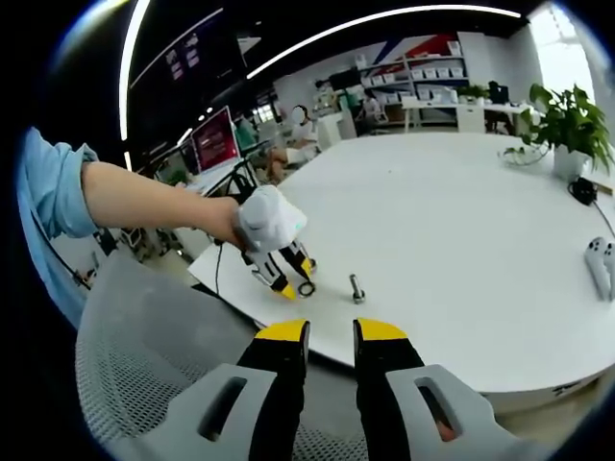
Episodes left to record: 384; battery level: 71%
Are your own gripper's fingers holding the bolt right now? No, the bolt is on the table and my fingers are empty.
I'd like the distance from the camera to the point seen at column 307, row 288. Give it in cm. 36.3 centimetres
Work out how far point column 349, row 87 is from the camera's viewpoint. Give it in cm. 340.2 centimetres
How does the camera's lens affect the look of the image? Wide-angle distortion with dark corners
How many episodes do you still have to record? I still have 384 episodes to record.
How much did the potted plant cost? I can't tell what the plant cost from a photo.
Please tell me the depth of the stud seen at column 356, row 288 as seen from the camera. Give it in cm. 28.9 centimetres
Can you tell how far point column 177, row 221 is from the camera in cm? 23.3 centimetres
